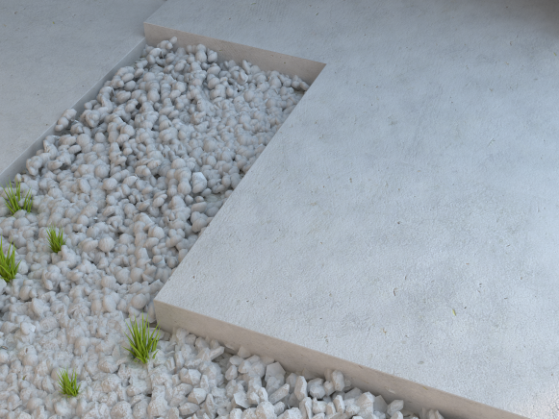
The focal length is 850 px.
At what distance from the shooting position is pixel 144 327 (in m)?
2.03

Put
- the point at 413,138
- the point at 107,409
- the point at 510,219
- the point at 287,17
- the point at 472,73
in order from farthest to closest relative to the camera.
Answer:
the point at 287,17
the point at 472,73
the point at 413,138
the point at 510,219
the point at 107,409

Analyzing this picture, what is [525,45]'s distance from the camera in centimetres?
303

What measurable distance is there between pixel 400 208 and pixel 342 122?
43cm

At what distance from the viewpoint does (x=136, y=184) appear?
257 centimetres

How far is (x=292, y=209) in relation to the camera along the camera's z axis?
2.36 m

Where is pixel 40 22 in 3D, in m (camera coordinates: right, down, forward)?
(-0.88, -0.68, 3.28)

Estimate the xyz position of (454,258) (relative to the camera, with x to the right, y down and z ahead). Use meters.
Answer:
(0.46, 0.13, 2.21)

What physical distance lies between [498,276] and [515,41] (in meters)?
1.20

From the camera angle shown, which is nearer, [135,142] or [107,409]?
[107,409]

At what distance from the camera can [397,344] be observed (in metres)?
1.99

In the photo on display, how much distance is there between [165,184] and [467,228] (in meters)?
0.91

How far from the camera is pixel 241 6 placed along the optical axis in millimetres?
3243

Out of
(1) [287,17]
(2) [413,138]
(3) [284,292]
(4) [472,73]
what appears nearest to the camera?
(3) [284,292]

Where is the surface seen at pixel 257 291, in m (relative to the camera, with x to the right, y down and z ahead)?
(-0.06, 0.21, 2.12)

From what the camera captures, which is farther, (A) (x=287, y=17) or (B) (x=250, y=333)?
(A) (x=287, y=17)

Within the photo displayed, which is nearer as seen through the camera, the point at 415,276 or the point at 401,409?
the point at 401,409

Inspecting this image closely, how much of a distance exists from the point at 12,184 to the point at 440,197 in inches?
50.6

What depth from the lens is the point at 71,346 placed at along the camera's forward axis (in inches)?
82.6

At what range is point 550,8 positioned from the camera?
3232 millimetres

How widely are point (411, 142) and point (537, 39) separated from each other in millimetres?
793

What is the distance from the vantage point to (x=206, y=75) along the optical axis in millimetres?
3002

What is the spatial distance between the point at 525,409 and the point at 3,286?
4.45 feet
